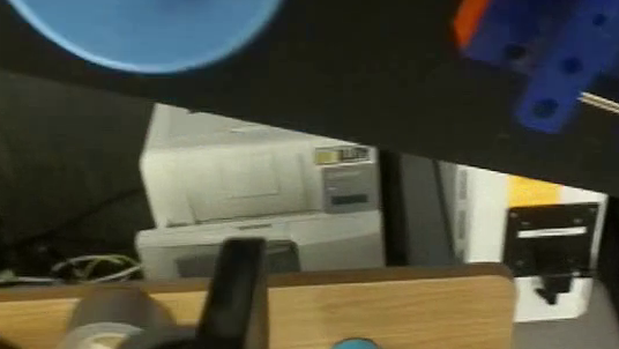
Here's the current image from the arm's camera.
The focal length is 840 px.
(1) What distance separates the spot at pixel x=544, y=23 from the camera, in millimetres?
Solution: 382 mm
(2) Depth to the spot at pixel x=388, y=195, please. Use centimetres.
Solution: 150.6 cm
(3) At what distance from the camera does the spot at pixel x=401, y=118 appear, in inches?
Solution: 17.6 in
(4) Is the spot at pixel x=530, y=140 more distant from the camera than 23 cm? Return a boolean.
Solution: true
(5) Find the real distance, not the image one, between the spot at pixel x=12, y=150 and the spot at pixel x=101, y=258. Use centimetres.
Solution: 27.1 cm
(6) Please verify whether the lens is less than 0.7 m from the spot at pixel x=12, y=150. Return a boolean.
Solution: false
